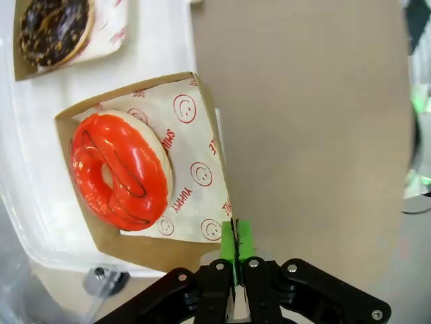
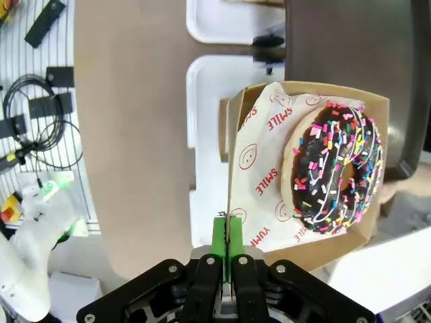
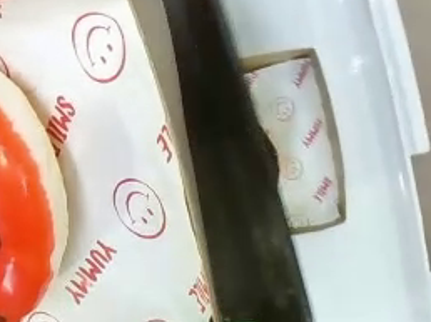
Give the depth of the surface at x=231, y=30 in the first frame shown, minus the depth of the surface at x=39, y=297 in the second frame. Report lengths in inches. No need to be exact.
-7 inches
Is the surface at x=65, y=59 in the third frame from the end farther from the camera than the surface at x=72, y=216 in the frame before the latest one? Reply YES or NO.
NO
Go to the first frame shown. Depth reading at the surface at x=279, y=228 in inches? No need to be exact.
11 inches
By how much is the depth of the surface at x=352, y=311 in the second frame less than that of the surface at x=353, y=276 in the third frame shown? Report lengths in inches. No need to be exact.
16 inches
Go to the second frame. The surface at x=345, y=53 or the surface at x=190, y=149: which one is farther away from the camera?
The surface at x=190, y=149
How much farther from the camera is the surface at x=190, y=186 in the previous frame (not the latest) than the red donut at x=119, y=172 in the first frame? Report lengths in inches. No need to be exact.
16 inches
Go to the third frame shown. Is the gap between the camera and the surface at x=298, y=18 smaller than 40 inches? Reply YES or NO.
YES
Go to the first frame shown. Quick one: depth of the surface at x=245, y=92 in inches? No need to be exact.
9 inches
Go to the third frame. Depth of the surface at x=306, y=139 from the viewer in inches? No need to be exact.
18 inches
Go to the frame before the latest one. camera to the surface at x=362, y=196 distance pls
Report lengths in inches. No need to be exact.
6 inches
